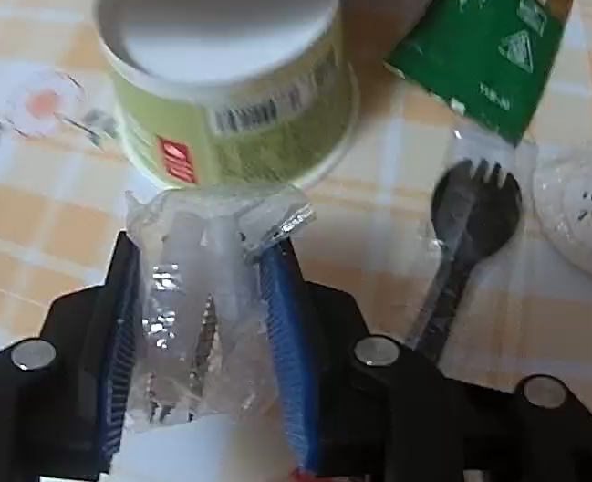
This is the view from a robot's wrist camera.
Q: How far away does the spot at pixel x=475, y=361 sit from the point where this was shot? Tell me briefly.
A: 15.8 centimetres from the camera.
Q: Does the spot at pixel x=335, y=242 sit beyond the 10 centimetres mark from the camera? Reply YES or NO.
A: YES
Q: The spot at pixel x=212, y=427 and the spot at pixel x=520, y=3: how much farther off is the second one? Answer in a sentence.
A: I'd say 3.7 centimetres.
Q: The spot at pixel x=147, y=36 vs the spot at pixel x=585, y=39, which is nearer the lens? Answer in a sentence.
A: The spot at pixel x=147, y=36 is closer to the camera.
